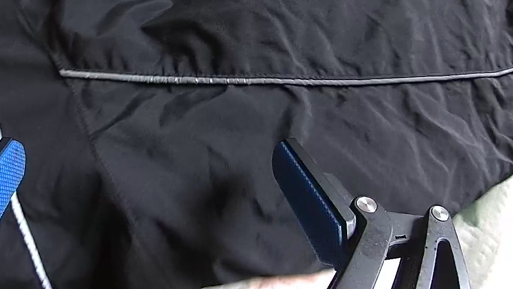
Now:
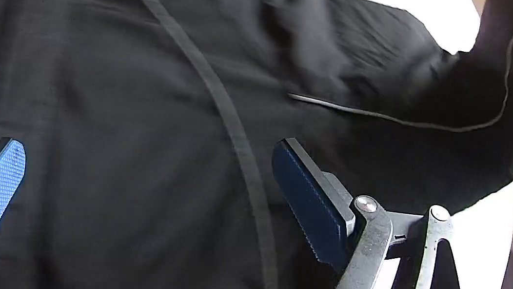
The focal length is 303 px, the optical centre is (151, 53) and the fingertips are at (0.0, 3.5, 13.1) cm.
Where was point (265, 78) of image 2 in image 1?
[33, 54]
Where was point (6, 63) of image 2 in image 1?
out of view
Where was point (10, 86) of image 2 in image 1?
out of view
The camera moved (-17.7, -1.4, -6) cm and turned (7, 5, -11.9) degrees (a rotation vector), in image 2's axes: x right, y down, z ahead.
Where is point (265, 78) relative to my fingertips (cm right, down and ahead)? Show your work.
In image 1: (33, 54)
Lens distortion: small
Without the rotation = (33, 54) rotated by (-7, -5, 11.9) degrees = (0, 63)
Parallax in x = 0 − 265 = -265 px
Pixels from centre = 0 − 151 = -151 px
Depth = (focal length × move right − pixels from centre × move ahead) / parallax = (303 × (-17.7) − (-151) × (-6)) / (-265) = (-5363.1 − 906) / (-265) = -6269.1 / (-265) = 23.7 cm
Right of the camera ≈ 9.4 cm
Down from the camera ≈ 2.0 cm
From the fingertips = (right, down, depth) − fingertips = (9.4, 2.0, 23.7) − (0.0, 3.5, 13.1) = (9.4, -1.5, 10.6) cm
If I closed now, would that point be between the fingertips? no
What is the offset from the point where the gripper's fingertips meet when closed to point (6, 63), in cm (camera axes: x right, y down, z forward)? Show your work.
In image 1: out of view, so can't triangulate
Estimated depth ≈ 23.7 cm
Right of the camera ≈ -12.3 cm
Down from the camera ≈ 0.8 cm
From the fingertips = (right, down, depth) − fingertips = (-12.3, 0.8, 23.7) − (0.0, 3.5, 13.1) = (-12.3, -2.7, 10.6) cm
If I closed now, would that point be between the fingertips? no
